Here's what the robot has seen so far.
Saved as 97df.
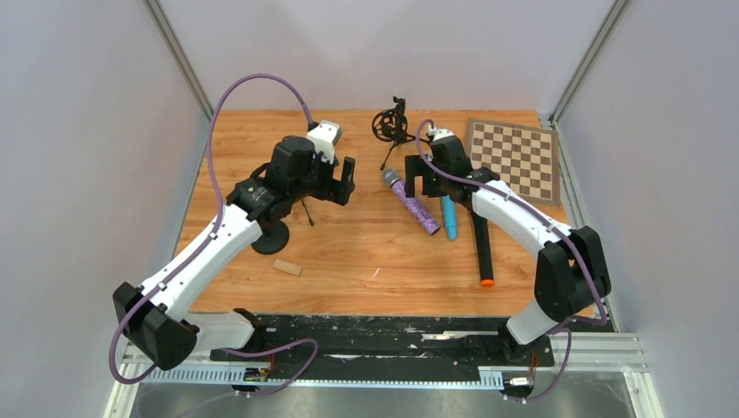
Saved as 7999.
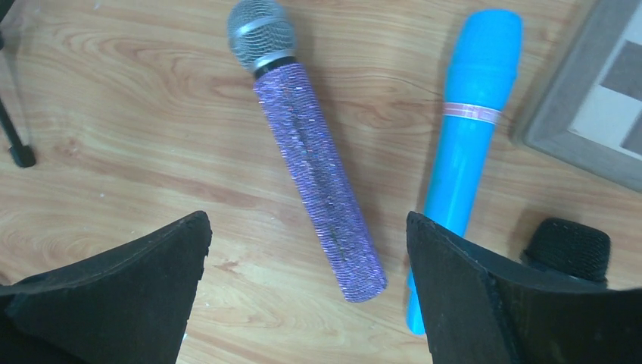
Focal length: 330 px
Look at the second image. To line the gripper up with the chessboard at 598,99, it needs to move 19.0 centimeters to the right.
